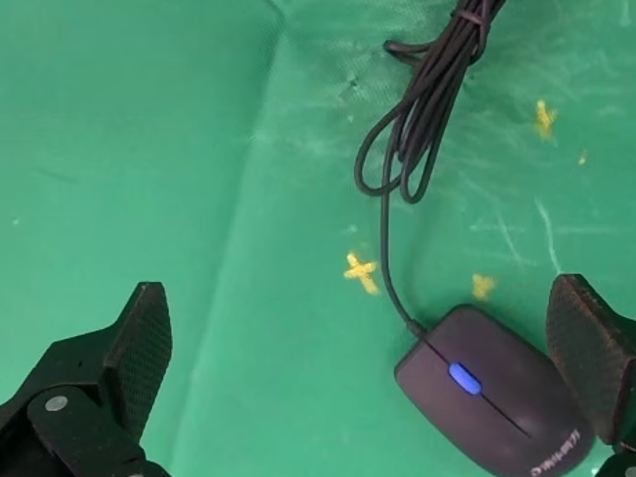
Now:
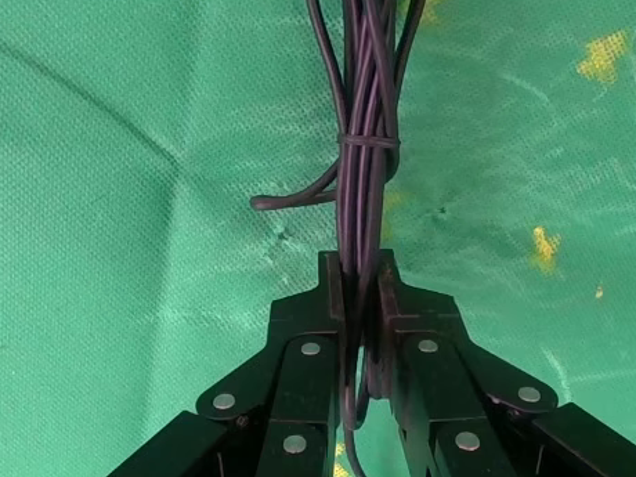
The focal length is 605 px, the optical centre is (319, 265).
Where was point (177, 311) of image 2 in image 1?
[267, 136]
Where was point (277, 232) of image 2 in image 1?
[349, 80]
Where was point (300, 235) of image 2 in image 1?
[365, 84]
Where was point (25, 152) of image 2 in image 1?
out of view
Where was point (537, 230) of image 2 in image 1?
[539, 102]
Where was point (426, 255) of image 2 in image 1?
[455, 112]
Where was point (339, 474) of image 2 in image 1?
[371, 287]
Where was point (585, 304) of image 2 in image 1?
[570, 167]
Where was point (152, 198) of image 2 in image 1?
[261, 43]
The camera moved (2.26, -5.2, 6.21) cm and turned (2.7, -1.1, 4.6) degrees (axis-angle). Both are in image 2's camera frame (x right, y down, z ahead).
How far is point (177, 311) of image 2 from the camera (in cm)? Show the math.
In image 1: (267, 136)
Lens distortion: small
Without the rotation = (267, 136) rotated by (-2.7, 1.1, -4.6) degrees = (270, 170)
Shift in y = 170 - 311 = -141 px
Pixels from centre = 170 - 265 = -95 px
Depth = (focal length * move down - pixels from centre * move ahead) / shift = (605 * (-5.2) - (-95) * 6.21) / (-141) = (-3146 - (-589.95)) / (-141) = -2556.05 / (-141) = 18.1 cm
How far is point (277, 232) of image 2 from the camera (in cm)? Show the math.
In image 1: (349, 80)
Lens distortion: small
Without the rotation = (349, 80) rotated by (-2.7, 1.1, -4.6) degrees = (347, 108)
Shift in y = 108 - 232 = -124 px
Pixels from centre = 108 - 265 = -157 px
Depth = (focal length * move down - pixels from centre * move ahead) / shift = (605 * (-5.2) - (-157) * 6.21) / (-124) = (-3146 - (-974.97)) / (-124) = -2171.03 / (-124) = 17.5 cm
